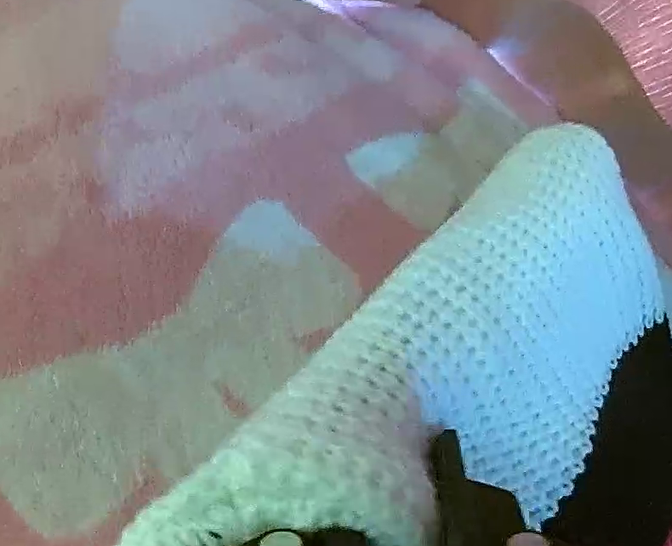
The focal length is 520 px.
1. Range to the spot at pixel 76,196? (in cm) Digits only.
12.3
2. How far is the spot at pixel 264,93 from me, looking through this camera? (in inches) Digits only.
6.8
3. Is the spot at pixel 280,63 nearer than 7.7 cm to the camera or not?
No
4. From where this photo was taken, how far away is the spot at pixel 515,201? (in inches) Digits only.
5.6
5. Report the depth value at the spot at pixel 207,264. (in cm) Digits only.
13.2
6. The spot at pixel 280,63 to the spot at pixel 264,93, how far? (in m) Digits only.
0.020
